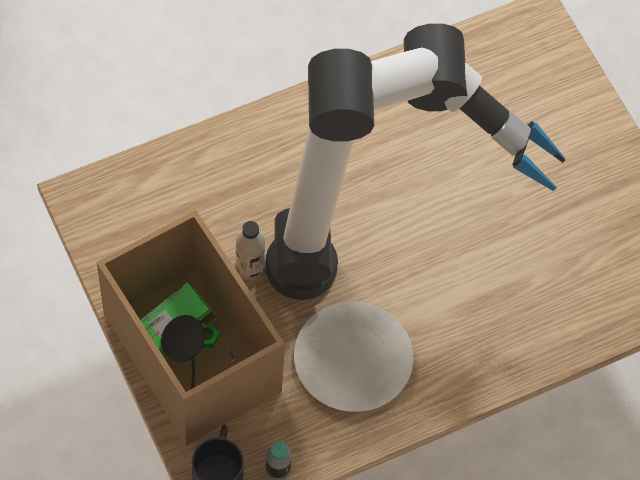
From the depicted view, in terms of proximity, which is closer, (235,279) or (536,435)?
(235,279)

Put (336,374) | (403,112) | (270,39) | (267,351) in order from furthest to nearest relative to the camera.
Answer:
(270,39)
(403,112)
(336,374)
(267,351)

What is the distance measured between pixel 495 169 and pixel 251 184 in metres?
0.47

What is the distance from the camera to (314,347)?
11.744 ft

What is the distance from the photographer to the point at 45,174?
4474 millimetres

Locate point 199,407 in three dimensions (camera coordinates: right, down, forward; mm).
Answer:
(-207, 288, 3371)

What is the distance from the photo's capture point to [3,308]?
432.2 centimetres

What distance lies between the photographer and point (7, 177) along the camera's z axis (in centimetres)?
446.7

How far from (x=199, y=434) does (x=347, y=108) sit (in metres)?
0.76

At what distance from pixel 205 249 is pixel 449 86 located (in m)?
0.56

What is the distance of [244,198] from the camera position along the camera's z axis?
12.202 feet

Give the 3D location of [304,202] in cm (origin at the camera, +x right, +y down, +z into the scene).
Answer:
(-2.7, -6.4, 335.3)

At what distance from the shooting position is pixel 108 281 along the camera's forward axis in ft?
11.12

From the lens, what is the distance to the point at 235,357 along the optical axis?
3.57 meters

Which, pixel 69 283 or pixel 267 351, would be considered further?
pixel 69 283

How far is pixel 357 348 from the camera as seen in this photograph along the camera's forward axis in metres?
3.59

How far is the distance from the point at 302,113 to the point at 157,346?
1.944 feet

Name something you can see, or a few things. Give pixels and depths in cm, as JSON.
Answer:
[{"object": "plate", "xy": [353, 356], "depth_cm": 357.9}, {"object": "coaster", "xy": [183, 338], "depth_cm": 347.9}]
